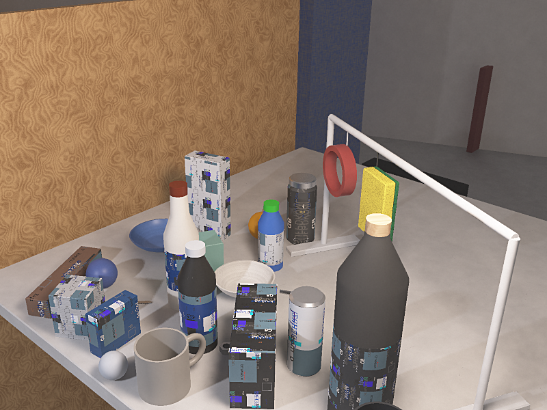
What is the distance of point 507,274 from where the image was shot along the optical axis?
28.92 inches

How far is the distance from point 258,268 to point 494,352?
489mm

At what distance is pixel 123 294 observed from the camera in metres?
0.968

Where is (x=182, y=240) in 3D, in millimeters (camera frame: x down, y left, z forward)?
(59, 152, 999)

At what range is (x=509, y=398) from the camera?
86.1 centimetres

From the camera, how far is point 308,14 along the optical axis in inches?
110.76

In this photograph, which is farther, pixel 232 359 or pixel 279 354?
pixel 279 354

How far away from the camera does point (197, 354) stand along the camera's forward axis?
0.910 m

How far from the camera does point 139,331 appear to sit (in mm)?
994

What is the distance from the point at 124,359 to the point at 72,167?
0.530 metres

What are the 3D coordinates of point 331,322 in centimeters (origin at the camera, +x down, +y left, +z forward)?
(20.2, -10.0, 103.6)

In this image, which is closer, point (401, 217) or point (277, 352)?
point (277, 352)

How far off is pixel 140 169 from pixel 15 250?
13.21 inches

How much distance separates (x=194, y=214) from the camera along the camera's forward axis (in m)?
1.290

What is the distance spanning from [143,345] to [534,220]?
0.969 metres

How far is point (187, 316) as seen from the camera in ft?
3.037

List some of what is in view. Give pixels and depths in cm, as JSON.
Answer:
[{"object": "can", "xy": [305, 331], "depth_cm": 86.9}, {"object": "box", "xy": [253, 347], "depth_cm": 81.7}, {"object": "bowl", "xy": [242, 275], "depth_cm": 115.1}, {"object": "jar", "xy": [301, 208], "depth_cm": 123.1}]

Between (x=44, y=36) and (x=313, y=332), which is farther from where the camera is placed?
(x=44, y=36)
